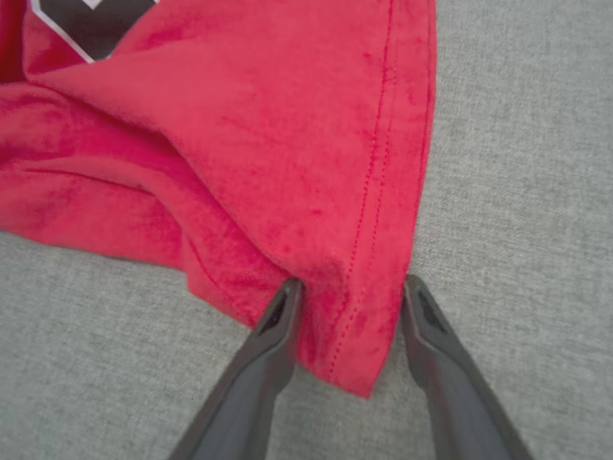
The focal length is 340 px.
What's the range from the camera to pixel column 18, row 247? About 13.0cm
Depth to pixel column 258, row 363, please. About 7.5cm
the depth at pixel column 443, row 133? About 11.4cm
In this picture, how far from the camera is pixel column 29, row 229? About 13.4cm
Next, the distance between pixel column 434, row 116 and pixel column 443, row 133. About 0.9cm
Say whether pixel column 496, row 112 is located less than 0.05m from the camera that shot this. No
